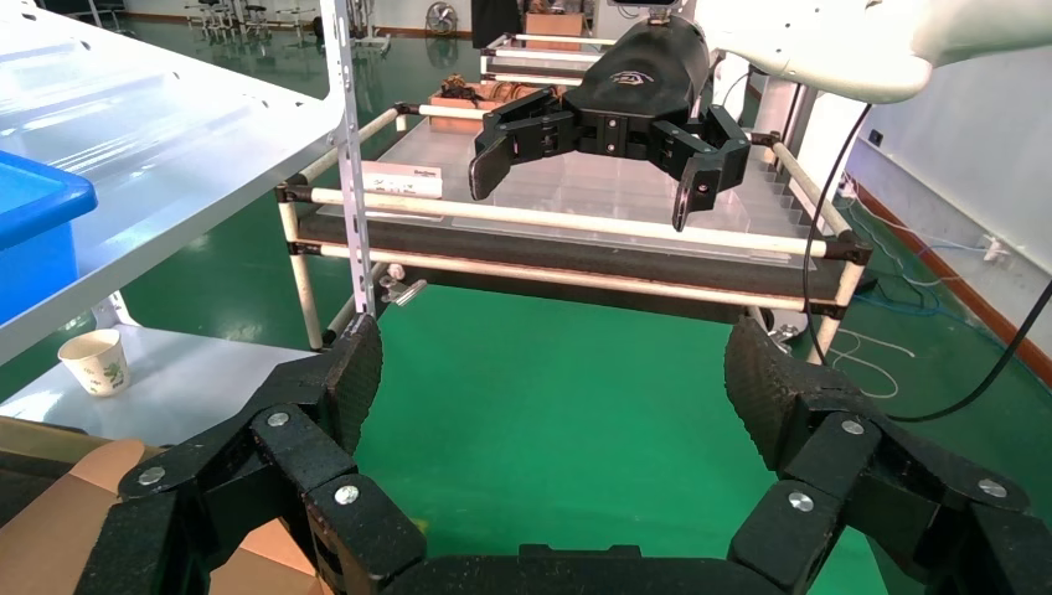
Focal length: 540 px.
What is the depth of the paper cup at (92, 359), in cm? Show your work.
Actual span ≈ 9.3 cm
Edges: (84, 333), (105, 396)
Apparent span = √((105 − 84)² + (396 − 333)²) = 66 px
Depth = focal length × actual span / apparent span = 540 × 9.3 / 66 = 76.1 cm
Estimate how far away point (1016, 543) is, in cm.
8.1
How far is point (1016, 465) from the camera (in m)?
1.62
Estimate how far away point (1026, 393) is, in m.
1.89
